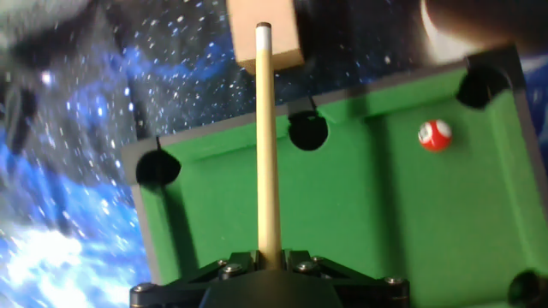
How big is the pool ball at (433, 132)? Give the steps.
True span: about 2.5 cm
Opposite edges: (430, 121), (440, 151)
Span in the image = sqrt((440 - 430)^2 + (151 - 121)^2) = 32 px
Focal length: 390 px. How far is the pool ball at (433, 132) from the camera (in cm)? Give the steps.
Distance from the camera = focal length * true span / span in the image = 390 * 2.5 / 32 = 30.5 cm
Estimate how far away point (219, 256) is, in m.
0.361
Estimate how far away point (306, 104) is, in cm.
33.0
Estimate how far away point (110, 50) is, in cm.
43.7
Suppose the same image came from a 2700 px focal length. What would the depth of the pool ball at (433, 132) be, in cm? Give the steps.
Distance from the camera = focal length * true span / span in the image = 2700 * 2.5 / 32 = 210.9 cm
